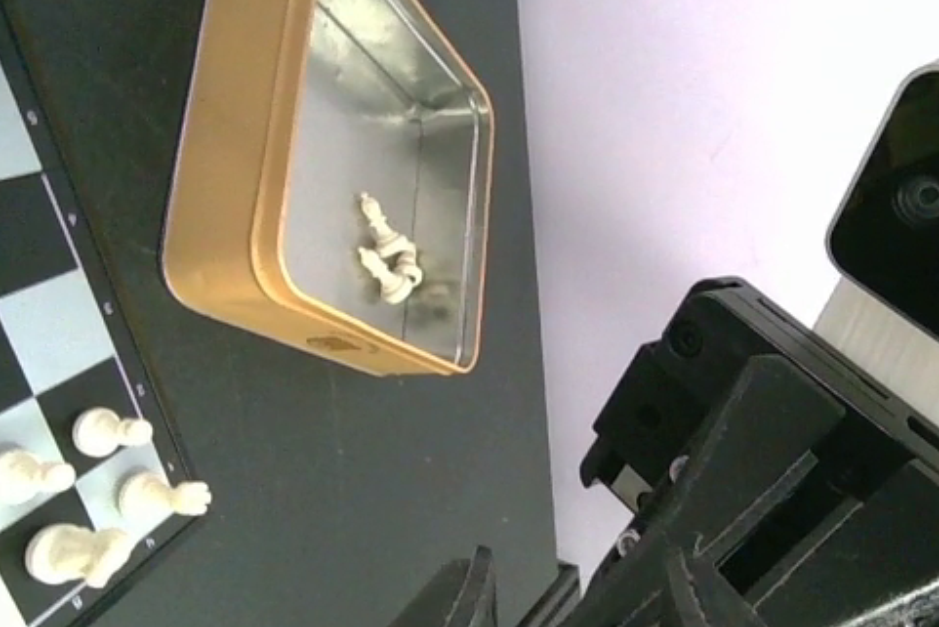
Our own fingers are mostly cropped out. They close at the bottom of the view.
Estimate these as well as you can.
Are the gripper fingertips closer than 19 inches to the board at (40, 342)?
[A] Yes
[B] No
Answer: [A]
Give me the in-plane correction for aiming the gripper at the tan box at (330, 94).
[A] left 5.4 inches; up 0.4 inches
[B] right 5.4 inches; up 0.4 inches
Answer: [A]
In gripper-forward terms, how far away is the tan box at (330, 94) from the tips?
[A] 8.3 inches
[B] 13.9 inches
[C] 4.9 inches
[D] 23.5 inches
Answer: [B]
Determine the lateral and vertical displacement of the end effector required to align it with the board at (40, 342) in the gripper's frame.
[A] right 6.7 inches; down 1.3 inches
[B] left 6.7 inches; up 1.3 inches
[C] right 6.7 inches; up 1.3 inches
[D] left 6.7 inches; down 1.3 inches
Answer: [D]
